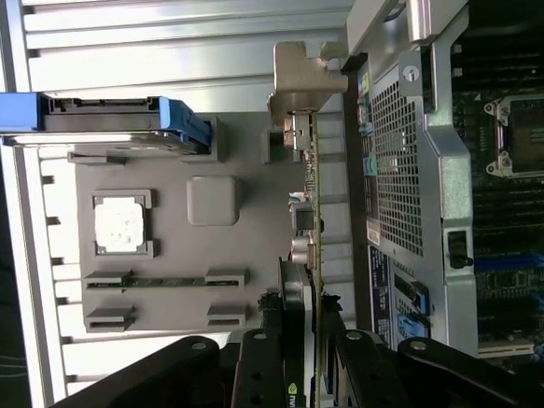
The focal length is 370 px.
Determine whether the surface at column 180, row 344 or the gpu at column 299, row 300 is closer to the camera. The surface at column 180, row 344
From the camera, how far is the surface at column 344, row 212? A rough figure will do. Don't use digits. Three hundred fifty-five millimetres
The surface at column 42, row 7 and the surface at column 258, row 389: which of them is farther from the lens? The surface at column 42, row 7
Depth of the surface at column 76, row 329 from the viewer? A rough figure will do. Don't use digits. Three hundred sixty-eight millimetres
I'd like to know the distance between the gpu at column 299, row 300 and the surface at column 344, row 212. A rough figure will do. Don't use digits. Two hundred twenty-six millimetres
camera to the surface at column 258, row 36 distance pls
A rough figure will do. Don't use digits. Three hundred forty-three millimetres
